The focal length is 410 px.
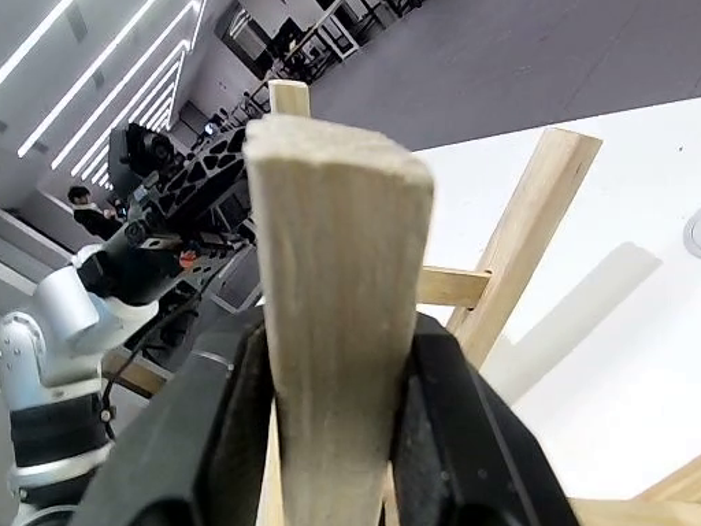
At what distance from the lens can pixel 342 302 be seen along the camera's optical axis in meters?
0.068

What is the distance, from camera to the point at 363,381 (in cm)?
7.5

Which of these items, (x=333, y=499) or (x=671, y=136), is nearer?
(x=333, y=499)

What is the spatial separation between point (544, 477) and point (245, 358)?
0.052 m

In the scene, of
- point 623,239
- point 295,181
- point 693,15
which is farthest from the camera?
point 693,15

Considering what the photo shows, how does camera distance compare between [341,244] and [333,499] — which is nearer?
[341,244]

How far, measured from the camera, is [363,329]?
7.0cm

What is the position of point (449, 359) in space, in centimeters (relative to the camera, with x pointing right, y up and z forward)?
(1.7, -1.7, 7.1)

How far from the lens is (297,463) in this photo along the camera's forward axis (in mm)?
87

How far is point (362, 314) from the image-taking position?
0.069 meters

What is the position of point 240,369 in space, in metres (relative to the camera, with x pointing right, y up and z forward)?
(-0.018, -0.017, 0.066)

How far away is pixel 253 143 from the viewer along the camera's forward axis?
0.064m

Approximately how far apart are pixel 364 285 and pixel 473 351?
271mm

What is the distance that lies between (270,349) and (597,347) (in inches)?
11.53

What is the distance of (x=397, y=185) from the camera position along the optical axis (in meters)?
0.064

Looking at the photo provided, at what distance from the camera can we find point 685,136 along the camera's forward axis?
351mm

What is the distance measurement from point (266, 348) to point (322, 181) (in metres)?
0.031

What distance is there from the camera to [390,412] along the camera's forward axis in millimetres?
79

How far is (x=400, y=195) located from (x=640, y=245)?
12.77 inches

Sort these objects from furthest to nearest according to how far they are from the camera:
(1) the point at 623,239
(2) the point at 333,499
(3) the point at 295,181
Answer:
(1) the point at 623,239, (2) the point at 333,499, (3) the point at 295,181

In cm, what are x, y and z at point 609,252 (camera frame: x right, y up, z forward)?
(19.9, 0.7, 33.0)

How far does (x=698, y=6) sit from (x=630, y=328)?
6.207 feet
